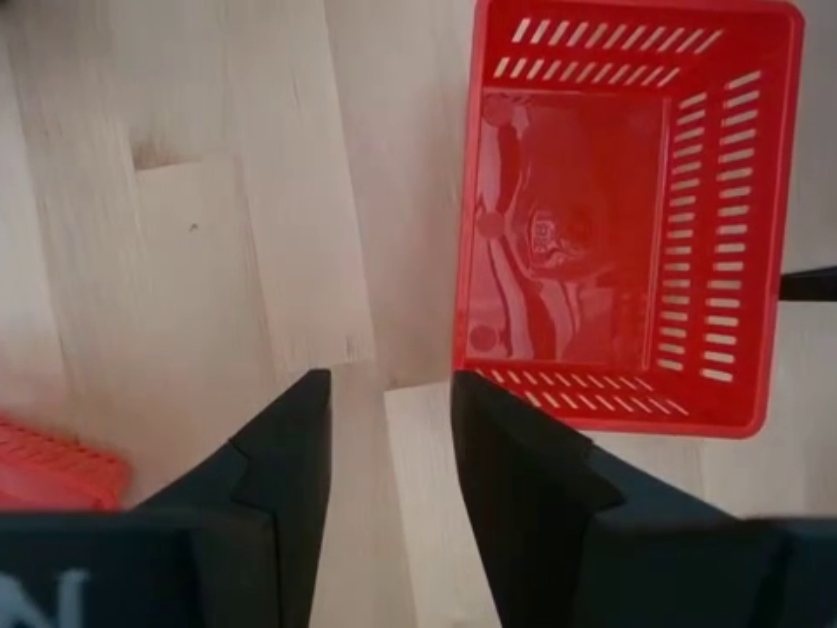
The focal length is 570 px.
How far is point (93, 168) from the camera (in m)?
0.25
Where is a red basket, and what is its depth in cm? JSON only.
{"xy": [633, 93], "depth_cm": 25.2}
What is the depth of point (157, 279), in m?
0.26
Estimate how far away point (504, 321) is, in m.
0.26
